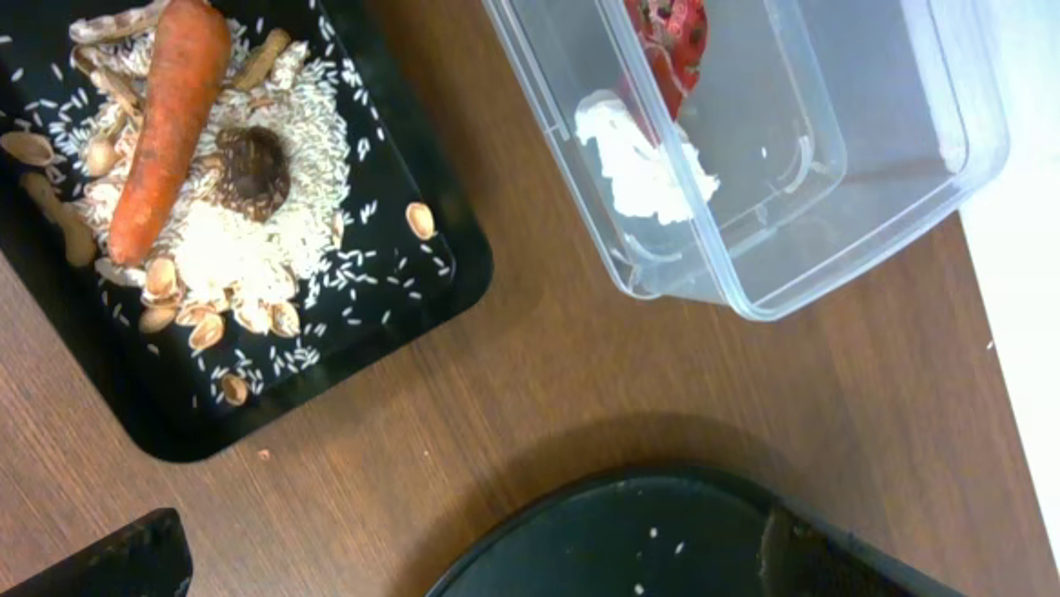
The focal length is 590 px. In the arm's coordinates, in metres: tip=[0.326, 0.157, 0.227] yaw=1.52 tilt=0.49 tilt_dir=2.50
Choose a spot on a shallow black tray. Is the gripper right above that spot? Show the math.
Shallow black tray: pixel (153, 384)
Spot straight below the gripper: (358, 370)
Gap right in the image ≈ -0.099 m
Gap up in the image ≈ -0.007 m
Image right, in the arm's axes = (cos(yaw), sin(yaw)) = (cos(1.52), sin(1.52)) = (0.051, 0.999)
Image up, in the arm's axes = (-sin(yaw), cos(yaw)) = (-0.999, 0.051)
Move = gap right × image right + gap up × image up = -0.099 × (0.051, 0.999) + (-0.007) × (-0.999, 0.051) = (0.002, -0.099) m
Goal = tip + move = (0.326, 0.157) + (0.002, -0.099) = (0.328, 0.058) m
Length of the move = √(0.002² + (-0.099)²) = 0.099 m
Lined up (within 0.02 m)? 0.099 ≥ 0.02, so no
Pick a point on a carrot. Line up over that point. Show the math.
Carrot: pixel (193, 39)
Spot straight below the gripper: (358, 370)
Gap right in the image ≈ -0.074 m
Gap up in the image ≈ 0.150 m
Image right, in the arm's axes = (cos(yaw), sin(yaw)) = (cos(1.52), sin(1.52)) = (0.051, 0.999)
Image up, in the arm's axes = (-sin(yaw), cos(yaw)) = (-0.999, 0.051)
Move = gap right × image right + gap up × image up = -0.074 × (0.051, 0.999) + 0.150 × (-0.999, 0.051) = (-0.154, -0.066) m
Goal = tip + move = (0.326, 0.157) + (-0.154, -0.066) = (0.172, 0.091) m
Length of the move = √((-0.154)² + (-0.066)²) = 0.168 m
Already lined up (within 0.02 m)? 0.168 ≥ 0.02, so no
